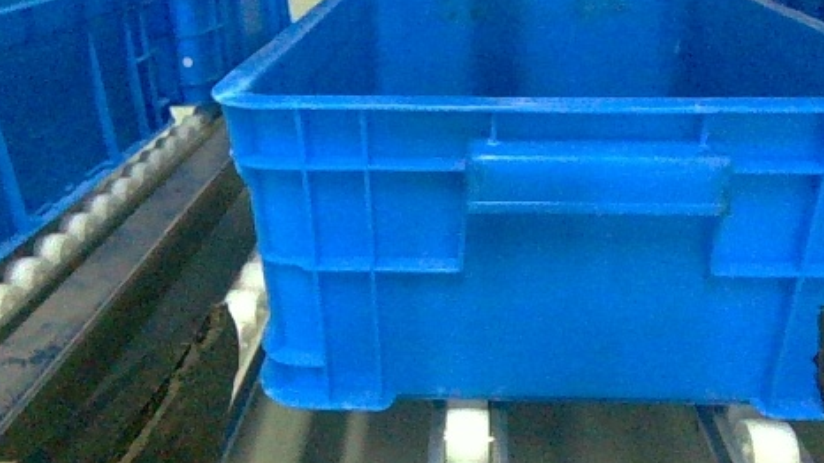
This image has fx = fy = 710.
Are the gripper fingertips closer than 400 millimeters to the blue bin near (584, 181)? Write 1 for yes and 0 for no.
1
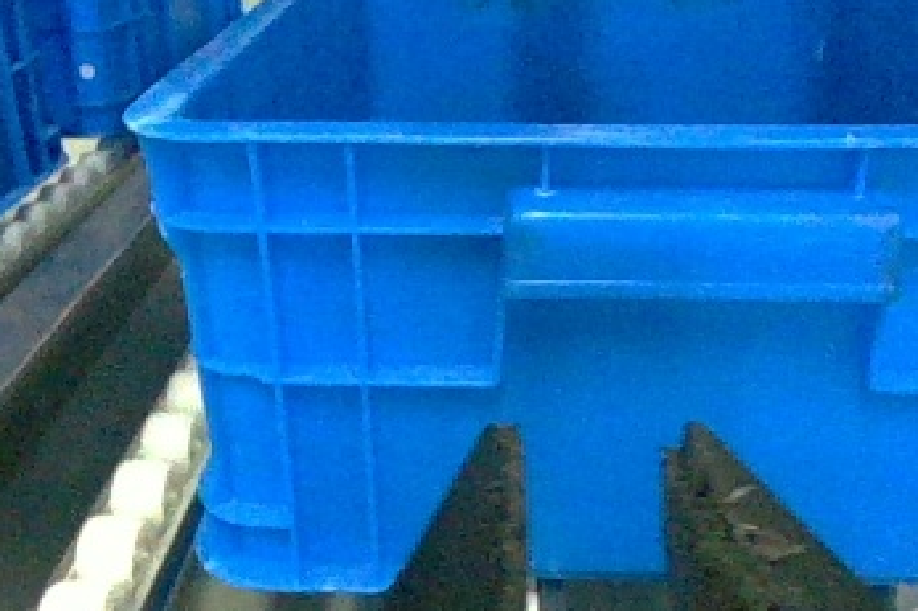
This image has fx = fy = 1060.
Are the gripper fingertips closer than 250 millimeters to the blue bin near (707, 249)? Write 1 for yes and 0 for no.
1
